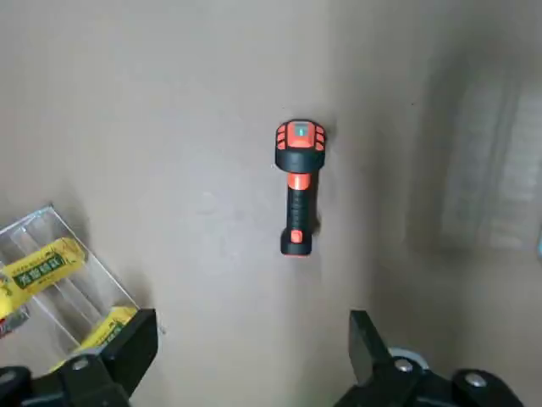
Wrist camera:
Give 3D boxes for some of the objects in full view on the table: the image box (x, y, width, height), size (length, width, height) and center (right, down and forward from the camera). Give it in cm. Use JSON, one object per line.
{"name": "black orange barcode scanner", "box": [275, 120, 51, 136], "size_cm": [19.4, 6.7, 9.0], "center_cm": [4.1, -2.3, 48.5]}

